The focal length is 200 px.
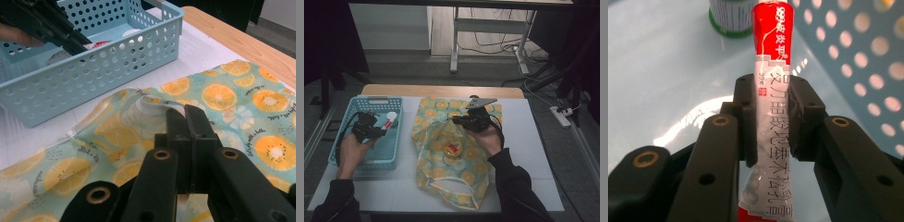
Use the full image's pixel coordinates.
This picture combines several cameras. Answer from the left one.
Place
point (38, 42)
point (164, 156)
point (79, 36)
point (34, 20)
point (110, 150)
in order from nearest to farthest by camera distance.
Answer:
point (164, 156)
point (110, 150)
point (34, 20)
point (38, 42)
point (79, 36)

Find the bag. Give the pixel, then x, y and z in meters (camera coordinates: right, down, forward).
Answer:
(256,120), at (0.142, 0.013, 0.252)

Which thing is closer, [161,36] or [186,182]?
[186,182]

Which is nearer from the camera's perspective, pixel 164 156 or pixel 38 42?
pixel 164 156

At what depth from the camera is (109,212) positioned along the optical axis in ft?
0.171

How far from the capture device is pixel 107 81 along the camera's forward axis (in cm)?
31.3

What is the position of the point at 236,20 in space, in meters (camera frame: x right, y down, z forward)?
(0.577, -0.596, 1.260)

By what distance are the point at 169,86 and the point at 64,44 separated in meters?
0.163

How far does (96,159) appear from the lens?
235mm

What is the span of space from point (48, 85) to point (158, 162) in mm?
242

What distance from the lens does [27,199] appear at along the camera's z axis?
21.5 cm

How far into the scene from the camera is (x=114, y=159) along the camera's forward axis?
9.22 inches

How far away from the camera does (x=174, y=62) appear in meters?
0.362

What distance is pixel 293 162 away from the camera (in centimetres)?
21.0

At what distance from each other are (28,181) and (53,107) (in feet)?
0.354

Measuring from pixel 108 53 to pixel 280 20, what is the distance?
5.503 feet

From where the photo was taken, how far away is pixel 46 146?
0.274m

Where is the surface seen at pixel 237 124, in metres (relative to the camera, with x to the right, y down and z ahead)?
(0.117, 0.018, 0.254)
